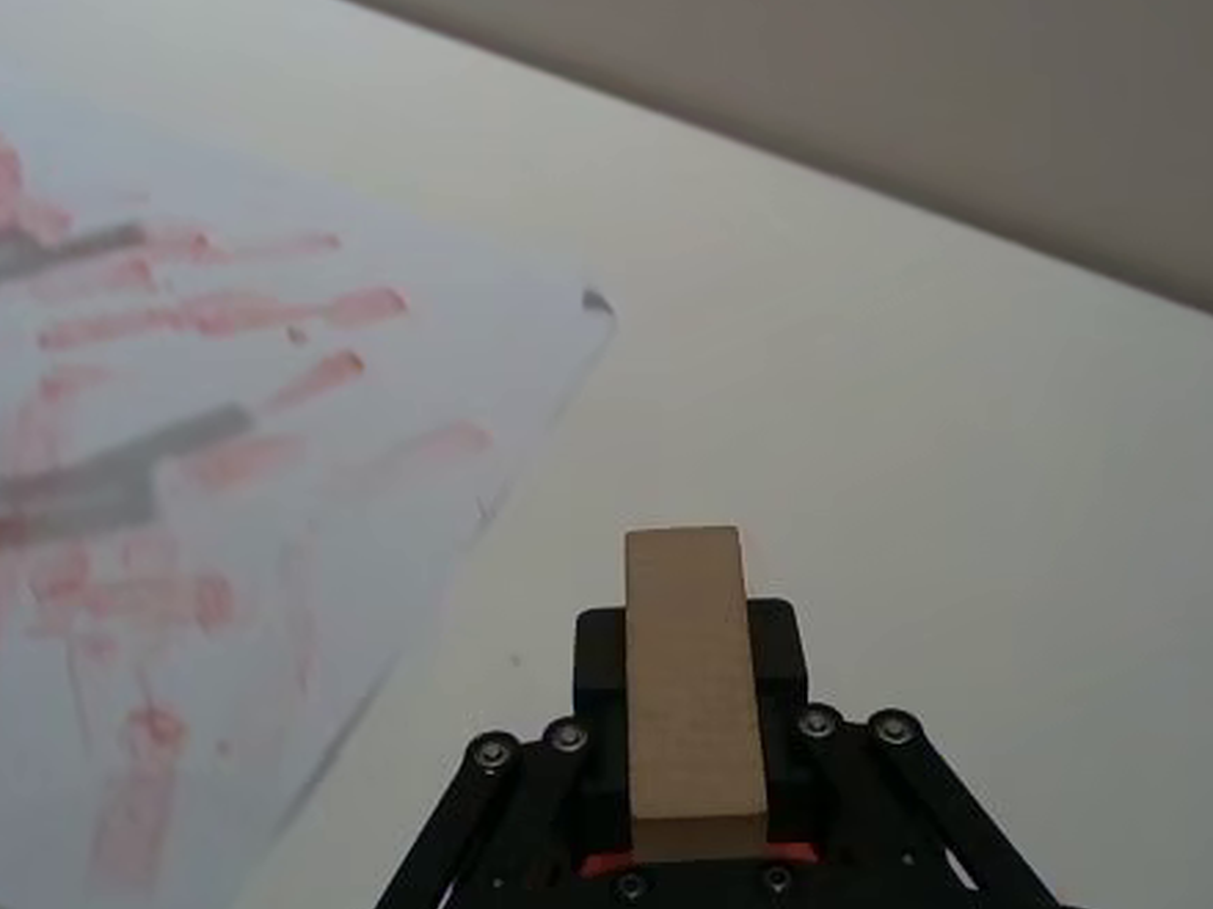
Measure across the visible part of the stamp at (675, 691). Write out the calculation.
True size ≈ 1.7 cm
Opposite edges: (626, 693), (753, 689)
Apparent size = √((753 - 626)² + (693 - 689)²) = 127 px
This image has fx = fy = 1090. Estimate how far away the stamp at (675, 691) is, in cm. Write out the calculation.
Distance = focal length · true size / apparent size = 1090 · 1.7 / 127 = 14.6 cm
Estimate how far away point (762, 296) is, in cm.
34.0
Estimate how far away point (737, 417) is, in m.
0.304
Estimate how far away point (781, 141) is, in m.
0.404
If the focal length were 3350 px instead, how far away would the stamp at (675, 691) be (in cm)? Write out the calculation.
Distance = focal length · true size / apparent size = 3350 · 1.7 / 127 = 44.8 cm
